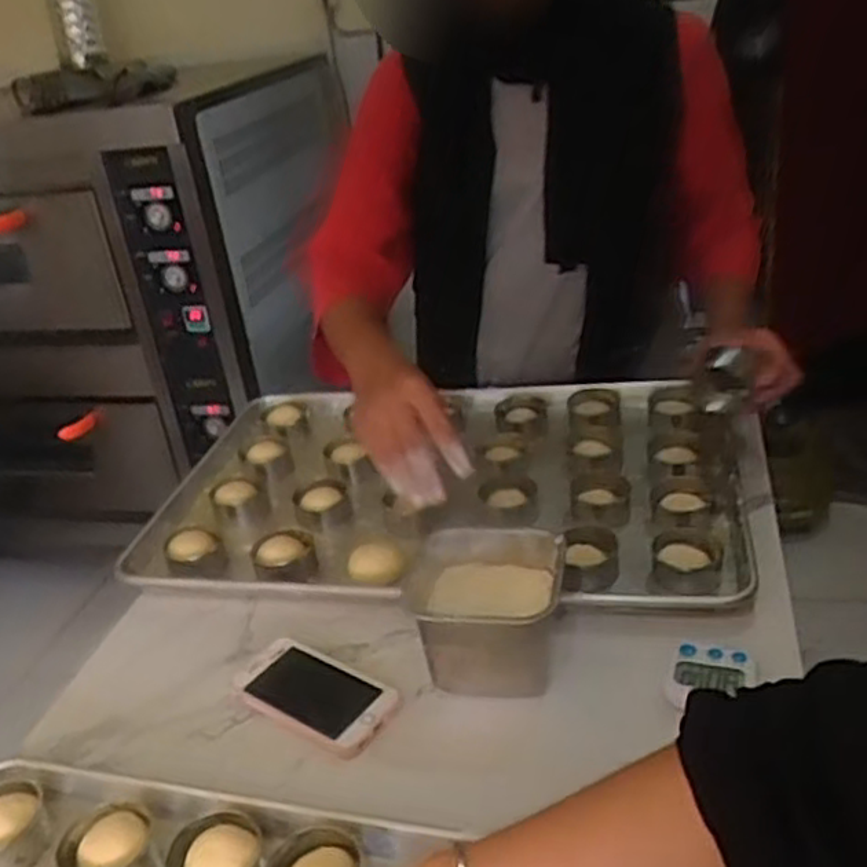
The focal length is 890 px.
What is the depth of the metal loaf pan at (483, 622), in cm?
70.3
